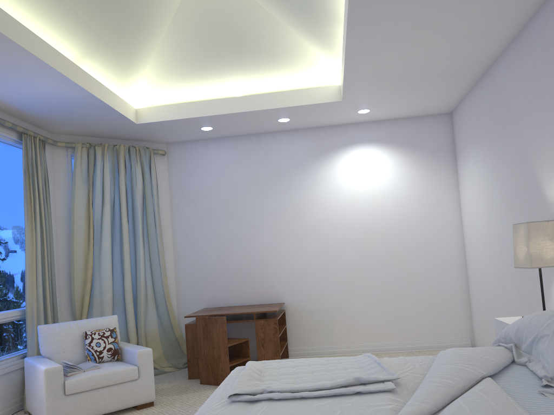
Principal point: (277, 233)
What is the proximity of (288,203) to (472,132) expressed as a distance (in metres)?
1.98

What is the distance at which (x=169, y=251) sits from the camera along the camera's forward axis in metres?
5.40

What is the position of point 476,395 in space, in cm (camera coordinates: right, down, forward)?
(68, 55, 163)

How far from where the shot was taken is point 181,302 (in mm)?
5394

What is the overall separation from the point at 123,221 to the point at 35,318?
131 cm

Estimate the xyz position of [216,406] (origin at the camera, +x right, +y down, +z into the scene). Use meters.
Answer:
(-0.24, 0.68, 1.88)

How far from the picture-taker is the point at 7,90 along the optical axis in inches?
142

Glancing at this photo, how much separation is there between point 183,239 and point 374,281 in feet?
7.15

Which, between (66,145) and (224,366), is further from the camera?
(66,145)

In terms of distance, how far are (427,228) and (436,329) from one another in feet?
3.54

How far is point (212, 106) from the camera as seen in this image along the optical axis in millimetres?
4590

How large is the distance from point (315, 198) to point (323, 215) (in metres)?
0.21

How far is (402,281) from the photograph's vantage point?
5.12m

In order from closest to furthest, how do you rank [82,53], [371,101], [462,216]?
[82,53]
[371,101]
[462,216]

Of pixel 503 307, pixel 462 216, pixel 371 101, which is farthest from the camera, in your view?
pixel 462 216

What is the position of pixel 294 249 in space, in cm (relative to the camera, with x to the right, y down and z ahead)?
(19, 18, 527)

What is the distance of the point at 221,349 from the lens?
4231 mm

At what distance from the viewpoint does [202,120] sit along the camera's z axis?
186 inches

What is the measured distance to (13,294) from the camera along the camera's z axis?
4123 millimetres

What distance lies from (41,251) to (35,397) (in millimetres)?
1369

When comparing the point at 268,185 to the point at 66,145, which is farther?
the point at 268,185

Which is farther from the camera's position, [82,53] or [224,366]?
[224,366]

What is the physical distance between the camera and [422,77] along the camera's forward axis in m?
4.00
